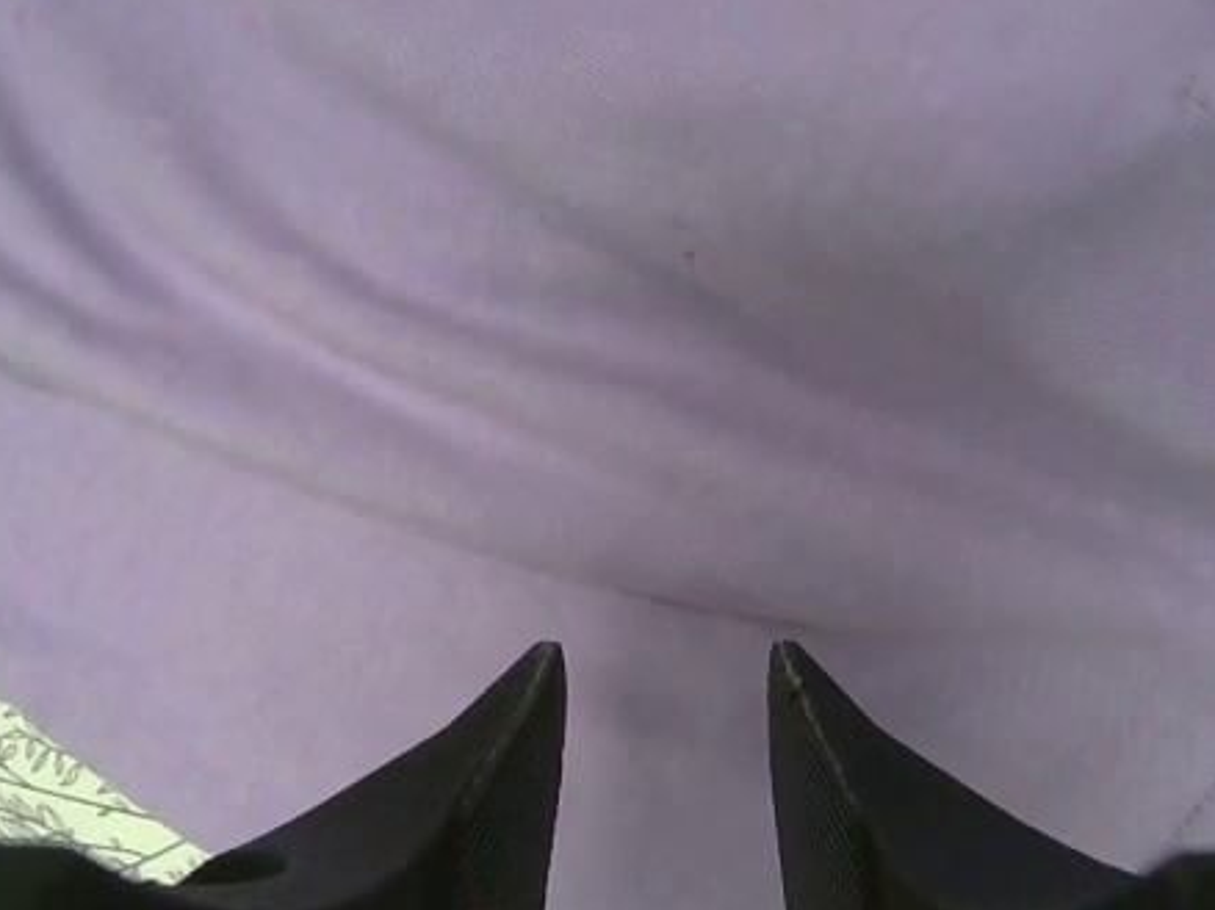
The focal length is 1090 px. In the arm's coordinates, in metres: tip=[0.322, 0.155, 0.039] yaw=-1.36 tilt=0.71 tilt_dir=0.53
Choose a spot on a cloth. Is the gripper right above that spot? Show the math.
Cloth: pixel (350, 275)
Going straight down, the gripper lands at: (711, 614)
Error right in the picture ≈ -0.061 m
Error up in the picture ≈ 0.054 m
Picture right, in the arm's axes = (cos(yaw), sin(yaw)) = (cos(-1.36), sin(-1.36)) = (0.209, -0.978)
Picture up, in the arm's axes = (-sin(yaw), cos(yaw)) = (0.978, 0.209)
Move = error right × picture right + error up × picture up = -0.061 × (0.209, -0.978) + 0.054 × (0.978, 0.209) = (0.040, 0.071) m
New position = tip + move = (0.322, 0.155) + (0.040, 0.071) = (0.362, 0.226) m
Length of the move = √(0.040² + 0.071²) = 0.081 m
Lined up (within 0.02 m)? 0.081 ≥ 0.02, so no
